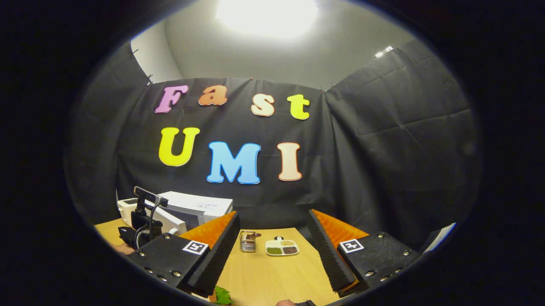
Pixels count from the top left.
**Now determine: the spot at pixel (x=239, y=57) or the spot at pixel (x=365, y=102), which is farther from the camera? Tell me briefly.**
the spot at pixel (x=239, y=57)

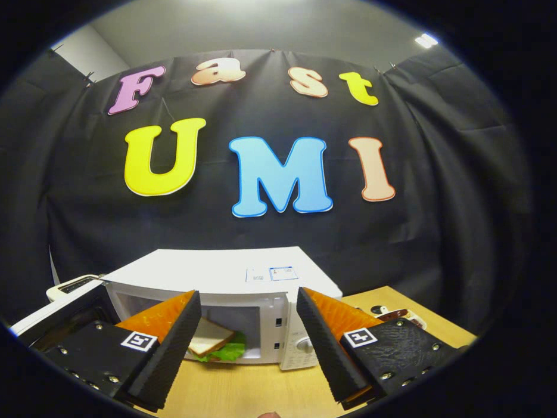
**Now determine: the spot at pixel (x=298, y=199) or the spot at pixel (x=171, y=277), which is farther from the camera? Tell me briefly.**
the spot at pixel (x=298, y=199)

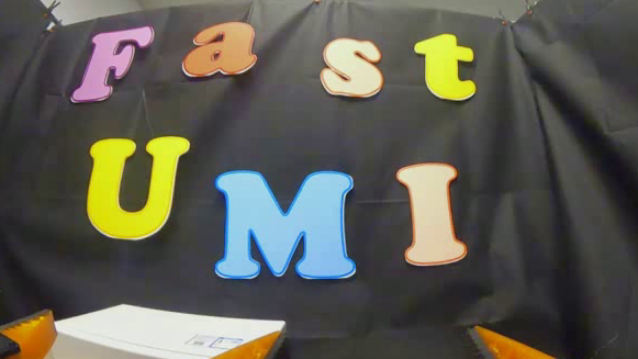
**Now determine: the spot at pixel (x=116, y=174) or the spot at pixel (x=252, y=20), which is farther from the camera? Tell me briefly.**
the spot at pixel (x=252, y=20)

